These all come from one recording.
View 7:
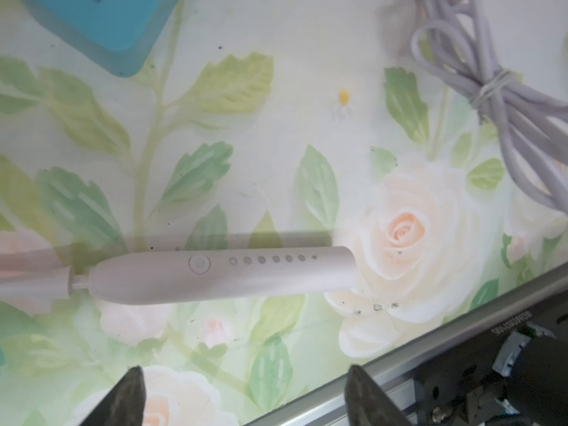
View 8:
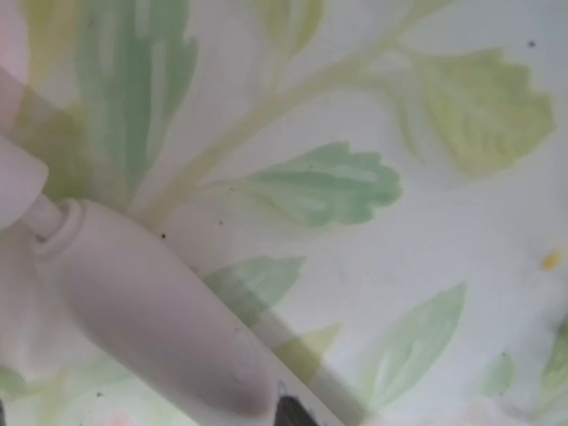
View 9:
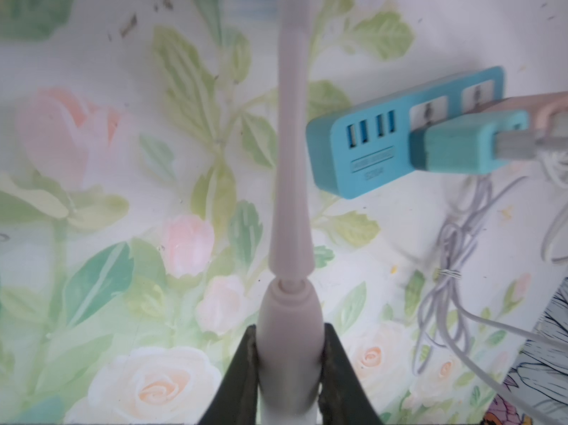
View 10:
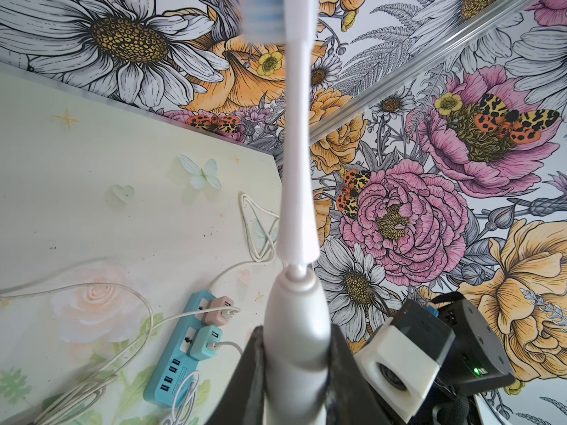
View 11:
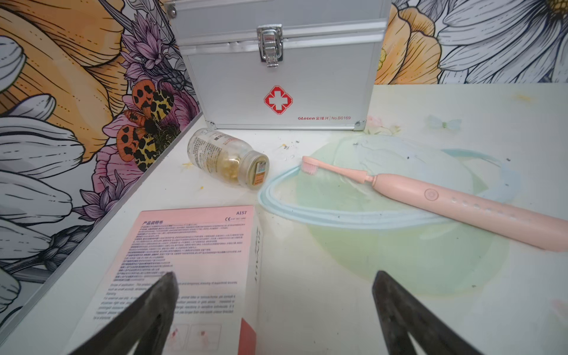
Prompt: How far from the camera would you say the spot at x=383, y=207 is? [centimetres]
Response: About 19.9 centimeters.

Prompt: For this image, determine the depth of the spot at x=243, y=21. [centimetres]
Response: Approximately 22.0 centimeters.

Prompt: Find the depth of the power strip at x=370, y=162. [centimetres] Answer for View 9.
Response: Around 15.0 centimeters.

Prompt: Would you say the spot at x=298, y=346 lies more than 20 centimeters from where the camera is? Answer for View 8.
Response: No

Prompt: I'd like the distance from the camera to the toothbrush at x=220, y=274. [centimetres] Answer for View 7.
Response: Looks like 13.9 centimeters.

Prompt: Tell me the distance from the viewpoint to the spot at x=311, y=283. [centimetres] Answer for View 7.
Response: The camera is 16.1 centimeters from the spot at x=311, y=283.

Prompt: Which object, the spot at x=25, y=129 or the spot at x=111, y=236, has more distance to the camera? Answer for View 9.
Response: the spot at x=111, y=236

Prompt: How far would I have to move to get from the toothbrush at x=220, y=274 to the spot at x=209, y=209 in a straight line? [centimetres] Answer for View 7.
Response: About 3.5 centimeters apart.

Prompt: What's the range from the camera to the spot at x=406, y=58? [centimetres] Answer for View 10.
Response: 63.8 centimeters.

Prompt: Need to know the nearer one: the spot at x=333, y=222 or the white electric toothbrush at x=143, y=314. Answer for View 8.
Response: I'd say the white electric toothbrush at x=143, y=314.

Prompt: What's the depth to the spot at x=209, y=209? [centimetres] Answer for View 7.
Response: Around 15.6 centimeters.

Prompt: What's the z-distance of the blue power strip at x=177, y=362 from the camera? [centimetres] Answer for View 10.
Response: Estimated at 38.6 centimeters.

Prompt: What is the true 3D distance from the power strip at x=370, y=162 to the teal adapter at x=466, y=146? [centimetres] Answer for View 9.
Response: Around 5.0 centimeters.

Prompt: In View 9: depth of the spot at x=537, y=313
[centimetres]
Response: 39.2 centimeters from the camera.

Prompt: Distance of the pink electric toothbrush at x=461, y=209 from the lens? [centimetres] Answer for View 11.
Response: It's about 17.0 centimeters away.

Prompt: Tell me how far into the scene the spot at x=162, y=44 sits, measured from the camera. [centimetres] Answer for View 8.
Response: It's 8.3 centimeters away.

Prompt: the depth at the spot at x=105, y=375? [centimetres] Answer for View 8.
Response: It's 11.1 centimeters away.

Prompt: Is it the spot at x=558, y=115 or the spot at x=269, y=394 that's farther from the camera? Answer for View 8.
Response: The spot at x=558, y=115 is further.

